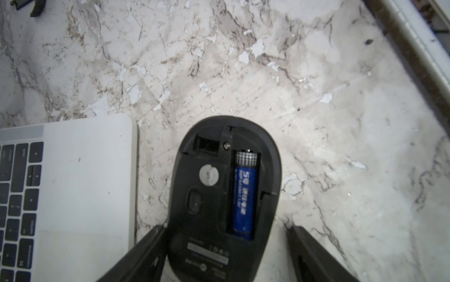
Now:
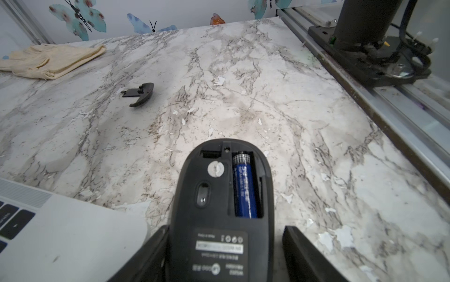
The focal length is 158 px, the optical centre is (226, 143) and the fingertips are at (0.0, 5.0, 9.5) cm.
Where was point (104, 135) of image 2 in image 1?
[32, 62]
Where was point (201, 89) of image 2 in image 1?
out of view
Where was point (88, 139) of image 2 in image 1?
[21, 72]
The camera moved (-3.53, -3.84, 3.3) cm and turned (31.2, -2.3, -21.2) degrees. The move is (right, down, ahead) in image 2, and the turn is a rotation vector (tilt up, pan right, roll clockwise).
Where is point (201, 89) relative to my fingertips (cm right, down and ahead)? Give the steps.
In image 1: out of view, so can't triangulate
Estimated depth: about 22.2 cm
Right of the camera: about -3.6 cm
Down from the camera: about -7.1 cm
Offset = (right, down, depth) - fingertips = (-3.6, -7.1, 22.2) - (0.0, 5.0, 9.5) = (-3.6, -12.1, 12.7) cm
Between the fingers? no
